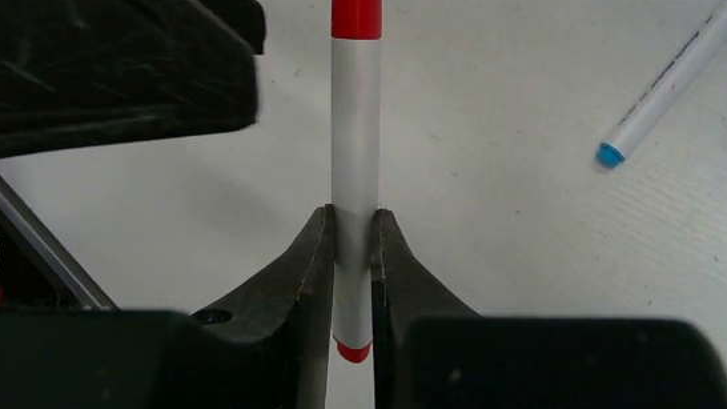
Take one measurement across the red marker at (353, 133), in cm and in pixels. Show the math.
Actual size ≈ 1.2 cm
Opposite edges: (332, 133), (378, 133)
Size in pixels = 378 − 332 = 46 px
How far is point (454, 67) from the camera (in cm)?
29.1
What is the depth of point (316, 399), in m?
0.10
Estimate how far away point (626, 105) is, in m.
0.25
